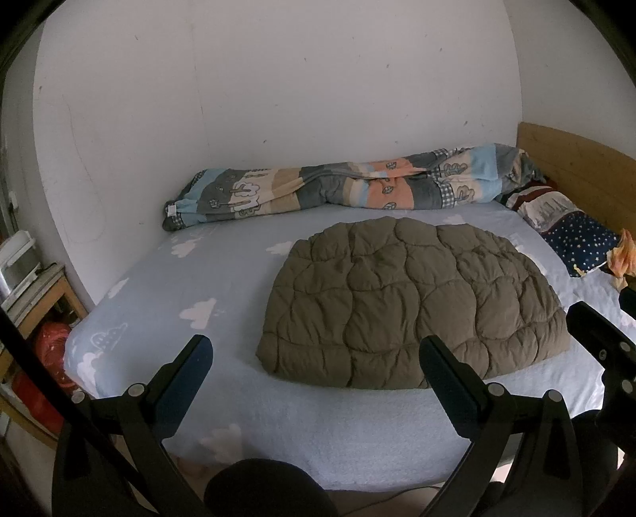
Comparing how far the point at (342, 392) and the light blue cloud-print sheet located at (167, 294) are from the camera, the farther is the light blue cloud-print sheet located at (167, 294).
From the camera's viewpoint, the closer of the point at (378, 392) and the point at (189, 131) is the point at (378, 392).
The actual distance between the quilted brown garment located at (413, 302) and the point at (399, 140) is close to 1.165 m.
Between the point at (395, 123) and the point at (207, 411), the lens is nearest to the point at (207, 411).
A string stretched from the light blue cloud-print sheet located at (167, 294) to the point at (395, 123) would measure 1.302 m.
